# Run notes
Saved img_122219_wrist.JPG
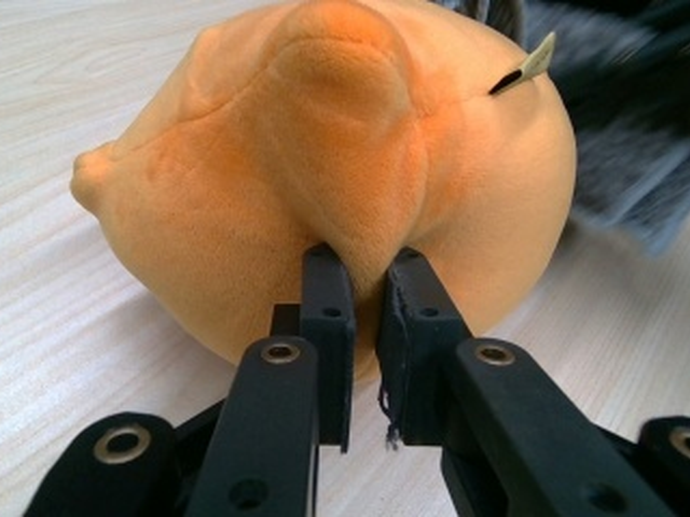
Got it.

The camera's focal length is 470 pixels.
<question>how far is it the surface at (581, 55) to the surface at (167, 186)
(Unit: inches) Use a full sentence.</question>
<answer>Between the surface at (581, 55) and the surface at (167, 186), the distance is 5.7 in.</answer>
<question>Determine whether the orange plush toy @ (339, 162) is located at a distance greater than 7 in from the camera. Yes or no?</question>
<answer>No.</answer>
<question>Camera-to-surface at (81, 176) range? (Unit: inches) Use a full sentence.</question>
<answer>Seen from the camera, the surface at (81, 176) lies at a depth of 5.2 in.</answer>
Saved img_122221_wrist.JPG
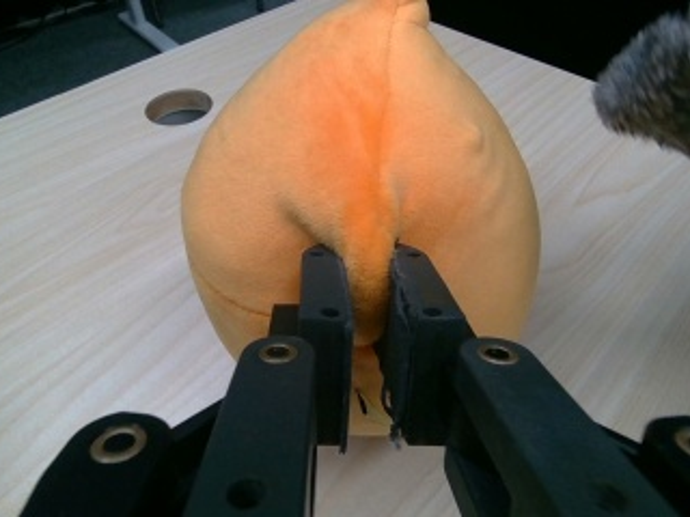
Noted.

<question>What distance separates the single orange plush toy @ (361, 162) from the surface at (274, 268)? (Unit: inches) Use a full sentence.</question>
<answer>Measured in 3D, the distance from the single orange plush toy @ (361, 162) to the surface at (274, 268) is 1.2 in.</answer>
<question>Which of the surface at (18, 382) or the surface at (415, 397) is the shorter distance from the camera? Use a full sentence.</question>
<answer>Looking at the surface at (18, 382) and the surface at (415, 397), what sits nearer the lens is the surface at (415, 397).</answer>
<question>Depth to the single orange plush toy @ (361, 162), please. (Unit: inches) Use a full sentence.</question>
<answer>From the look of it, the single orange plush toy @ (361, 162) is 3.9 in from the camera.</answer>
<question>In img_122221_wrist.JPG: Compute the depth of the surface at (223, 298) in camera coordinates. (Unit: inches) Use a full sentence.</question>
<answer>The camera sees the surface at (223, 298) at a depth of 4.7 in.</answer>
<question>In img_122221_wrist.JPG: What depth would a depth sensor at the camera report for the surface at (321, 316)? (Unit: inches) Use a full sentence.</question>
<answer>Along the camera's viewing axis, the surface at (321, 316) is 3.1 in out.</answer>
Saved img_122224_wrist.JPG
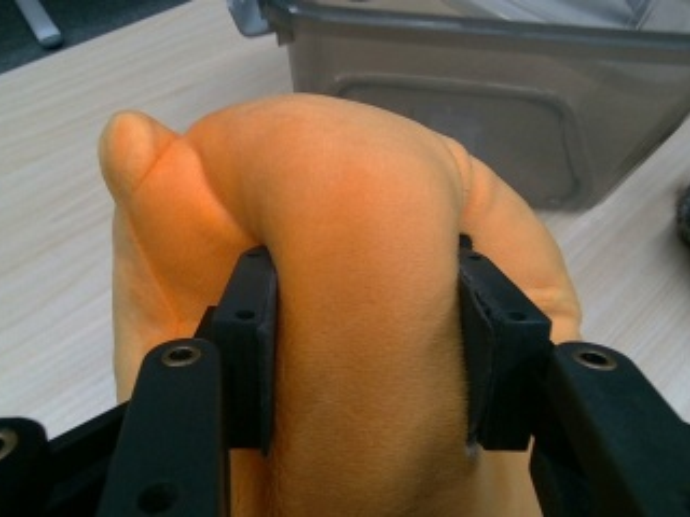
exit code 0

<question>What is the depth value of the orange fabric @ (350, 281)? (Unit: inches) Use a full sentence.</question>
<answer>The distance from the camera to the orange fabric @ (350, 281) is 3.3 in.</answer>
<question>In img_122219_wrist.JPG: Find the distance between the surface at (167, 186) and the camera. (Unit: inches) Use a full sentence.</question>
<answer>The surface at (167, 186) lies at roughly 4.1 in from the camera.</answer>
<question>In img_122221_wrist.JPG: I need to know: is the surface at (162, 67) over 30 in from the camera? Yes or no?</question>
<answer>No.</answer>
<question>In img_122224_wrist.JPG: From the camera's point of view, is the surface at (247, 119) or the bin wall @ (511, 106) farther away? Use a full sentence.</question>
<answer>Of the pair the bin wall @ (511, 106) and the surface at (247, 119), the one farther out is the bin wall @ (511, 106).</answer>
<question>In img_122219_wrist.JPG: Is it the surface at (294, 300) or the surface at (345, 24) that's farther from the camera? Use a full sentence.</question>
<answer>Checking the surface at (294, 300) against the surface at (345, 24), the farther from the camera turns out to be the surface at (294, 300).</answer>
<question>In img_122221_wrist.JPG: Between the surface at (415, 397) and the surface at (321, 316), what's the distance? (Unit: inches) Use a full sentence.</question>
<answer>As the crow flies, the surface at (415, 397) to the surface at (321, 316) is 0.8 in.</answer>
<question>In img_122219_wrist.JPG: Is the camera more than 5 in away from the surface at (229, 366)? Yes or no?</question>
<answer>Yes.</answer>
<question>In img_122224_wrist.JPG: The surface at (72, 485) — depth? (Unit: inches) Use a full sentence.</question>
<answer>From the lens, the surface at (72, 485) is about 2.4 in away.</answer>
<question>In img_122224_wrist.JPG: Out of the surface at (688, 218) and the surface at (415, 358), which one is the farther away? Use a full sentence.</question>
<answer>Comparing the surface at (415, 358) and the surface at (688, 218), the more distant object is the surface at (688, 218).</answer>
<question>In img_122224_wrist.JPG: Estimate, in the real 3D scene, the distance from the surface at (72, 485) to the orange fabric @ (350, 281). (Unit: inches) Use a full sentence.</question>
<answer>A string stretched from the surface at (72, 485) to the orange fabric @ (350, 281) would measure 2.0 in.</answer>
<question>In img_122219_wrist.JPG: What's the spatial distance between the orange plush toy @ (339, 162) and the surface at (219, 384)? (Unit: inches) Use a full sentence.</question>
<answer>The Euclidean distance from the orange plush toy @ (339, 162) to the surface at (219, 384) measures 4.1 in.</answer>
